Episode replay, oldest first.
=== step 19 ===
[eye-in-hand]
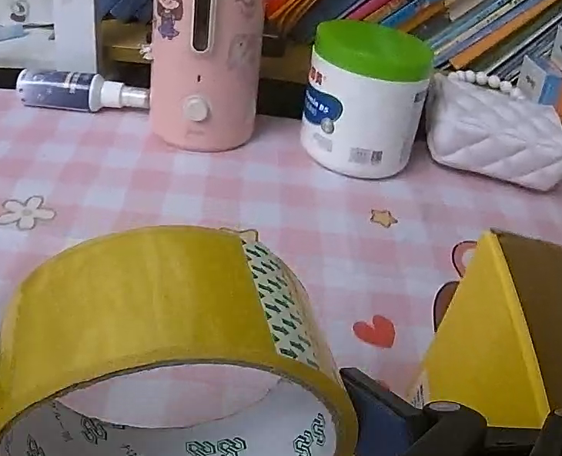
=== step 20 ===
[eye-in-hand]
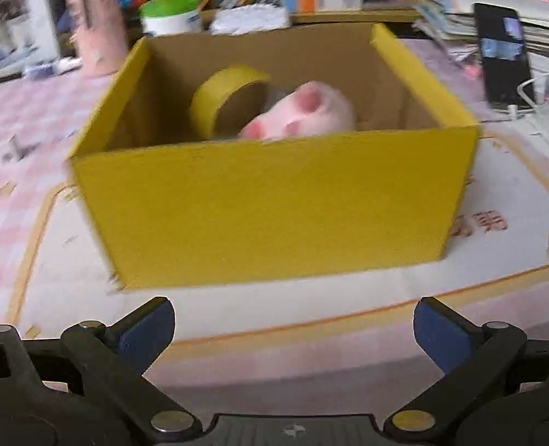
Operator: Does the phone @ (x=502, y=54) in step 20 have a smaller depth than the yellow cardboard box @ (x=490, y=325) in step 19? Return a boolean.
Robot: False
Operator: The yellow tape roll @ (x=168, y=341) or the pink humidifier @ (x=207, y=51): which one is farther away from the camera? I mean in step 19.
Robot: The pink humidifier
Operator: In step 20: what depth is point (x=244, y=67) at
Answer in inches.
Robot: Approximately 14.5 inches
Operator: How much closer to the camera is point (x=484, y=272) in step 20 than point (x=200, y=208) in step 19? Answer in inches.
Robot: 3.7 inches
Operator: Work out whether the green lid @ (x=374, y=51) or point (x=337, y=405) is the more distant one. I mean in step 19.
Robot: The green lid @ (x=374, y=51)
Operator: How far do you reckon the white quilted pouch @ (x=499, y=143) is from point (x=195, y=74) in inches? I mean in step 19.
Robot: Approximately 9.6 inches
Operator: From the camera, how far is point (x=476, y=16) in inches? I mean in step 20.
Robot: Approximately 18.3 inches
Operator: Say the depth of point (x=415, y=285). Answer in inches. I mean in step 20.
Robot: Approximately 11.0 inches
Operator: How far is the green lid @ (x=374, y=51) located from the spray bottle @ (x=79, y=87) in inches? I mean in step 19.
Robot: Approximately 9.4 inches
